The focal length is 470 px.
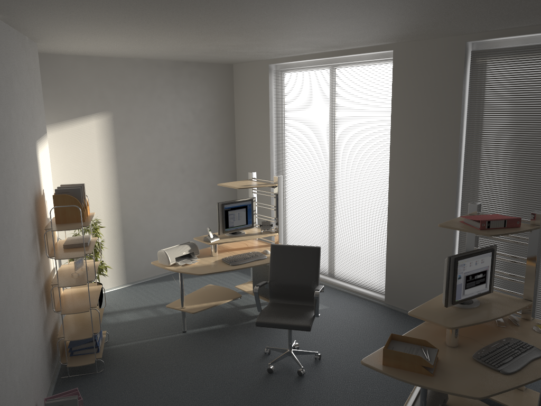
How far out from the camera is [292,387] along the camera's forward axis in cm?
401

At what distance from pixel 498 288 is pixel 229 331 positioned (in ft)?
8.87

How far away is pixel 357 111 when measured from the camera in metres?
5.57

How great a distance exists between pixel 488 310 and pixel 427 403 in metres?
0.83

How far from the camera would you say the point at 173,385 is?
13.3 feet

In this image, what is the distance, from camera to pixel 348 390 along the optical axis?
395 centimetres

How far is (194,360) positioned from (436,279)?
8.76 feet

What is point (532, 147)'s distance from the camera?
4220 mm

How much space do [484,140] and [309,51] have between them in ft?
7.32

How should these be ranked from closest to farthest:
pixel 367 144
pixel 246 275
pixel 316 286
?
pixel 316 286 → pixel 367 144 → pixel 246 275

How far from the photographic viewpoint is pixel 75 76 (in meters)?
5.56

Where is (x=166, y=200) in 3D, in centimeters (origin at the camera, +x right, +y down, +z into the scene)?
(-147, -3, 661)

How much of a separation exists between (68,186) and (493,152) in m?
3.99

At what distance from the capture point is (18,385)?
10.3ft

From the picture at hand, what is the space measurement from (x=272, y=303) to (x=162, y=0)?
9.34ft

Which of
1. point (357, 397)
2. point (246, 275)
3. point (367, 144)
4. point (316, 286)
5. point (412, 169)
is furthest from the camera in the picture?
point (246, 275)

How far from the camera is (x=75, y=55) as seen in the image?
5.52 metres

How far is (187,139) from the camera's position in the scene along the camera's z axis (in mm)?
6711

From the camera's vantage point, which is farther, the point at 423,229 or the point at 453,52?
the point at 423,229

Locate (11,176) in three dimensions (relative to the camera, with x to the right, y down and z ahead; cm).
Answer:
(-184, -19, 333)

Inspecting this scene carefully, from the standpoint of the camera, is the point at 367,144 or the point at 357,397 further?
the point at 367,144

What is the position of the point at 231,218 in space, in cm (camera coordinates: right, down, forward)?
(-45, 17, 538)

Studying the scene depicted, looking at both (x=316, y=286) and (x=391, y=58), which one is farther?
(x=391, y=58)
